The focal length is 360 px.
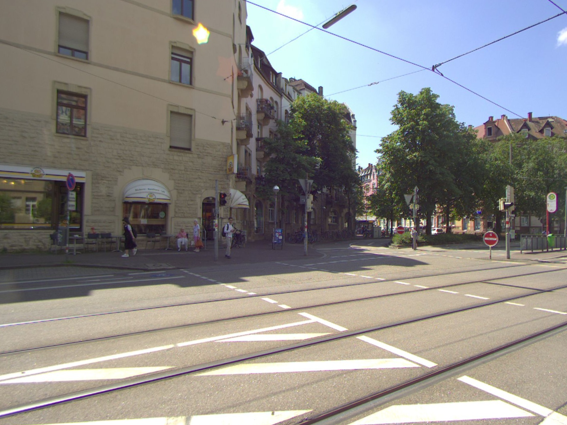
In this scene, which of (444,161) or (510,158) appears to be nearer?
(444,161)

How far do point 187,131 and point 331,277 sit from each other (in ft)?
44.4

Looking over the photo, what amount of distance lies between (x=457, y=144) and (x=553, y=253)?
17896 millimetres

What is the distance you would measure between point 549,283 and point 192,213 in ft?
52.9

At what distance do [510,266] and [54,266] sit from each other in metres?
15.9

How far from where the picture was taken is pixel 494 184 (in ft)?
111

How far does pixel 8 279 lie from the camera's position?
10.2 meters

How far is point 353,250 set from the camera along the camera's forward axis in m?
20.7

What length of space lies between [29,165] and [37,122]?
1860mm

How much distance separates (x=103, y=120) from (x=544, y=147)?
52.9 meters

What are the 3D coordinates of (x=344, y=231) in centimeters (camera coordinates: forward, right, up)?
(4342, 757, -223)

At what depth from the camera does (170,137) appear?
1928cm

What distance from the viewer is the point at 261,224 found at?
113 feet

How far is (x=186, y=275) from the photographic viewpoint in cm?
1055

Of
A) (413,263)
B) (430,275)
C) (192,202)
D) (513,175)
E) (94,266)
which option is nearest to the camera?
(430,275)

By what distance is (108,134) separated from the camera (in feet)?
57.3

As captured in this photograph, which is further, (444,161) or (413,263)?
(444,161)

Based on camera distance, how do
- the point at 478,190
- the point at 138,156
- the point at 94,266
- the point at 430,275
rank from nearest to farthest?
the point at 430,275
the point at 94,266
the point at 138,156
the point at 478,190

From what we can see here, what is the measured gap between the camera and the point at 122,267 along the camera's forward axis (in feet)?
40.9

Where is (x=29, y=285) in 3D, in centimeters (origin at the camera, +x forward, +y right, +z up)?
(902, -629, -173)

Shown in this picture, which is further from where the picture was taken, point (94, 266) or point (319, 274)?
point (94, 266)

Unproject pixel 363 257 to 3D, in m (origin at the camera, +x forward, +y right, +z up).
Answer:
(15.92, 3.60, -1.96)

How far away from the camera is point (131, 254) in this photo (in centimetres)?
1511
